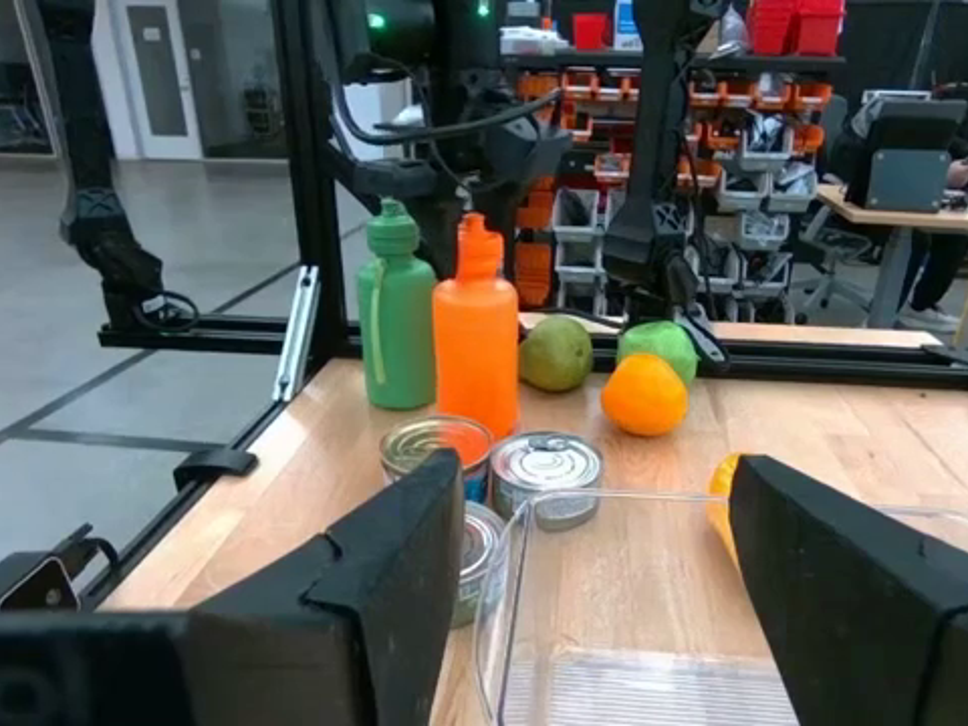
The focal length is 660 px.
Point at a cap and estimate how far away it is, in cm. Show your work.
Pixel: (476, 238)
Opposite edges: (480, 214), (480, 275)
Span in pixels = 275 - 214 = 61 px
Actual span ~ 4.7 cm
Distance from the camera = focal length * actual span / span in pixels = 660 * 4.7 / 61 = 50.9 cm
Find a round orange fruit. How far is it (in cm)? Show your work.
Pixel: (642, 396)
Opposite edges: (614, 375), (681, 420)
Span in pixels = sqrt((681 - 614)**2 + (420 - 375)**2) = 81 px
Actual span ~ 7.1 cm
Distance from the camera = focal length * actual span / span in pixels = 660 * 7.1 / 81 = 57.9 cm
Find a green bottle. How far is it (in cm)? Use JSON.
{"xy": [396, 279], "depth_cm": 57.7}
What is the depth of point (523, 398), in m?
0.658
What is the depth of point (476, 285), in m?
0.521
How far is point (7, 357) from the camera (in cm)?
275.9
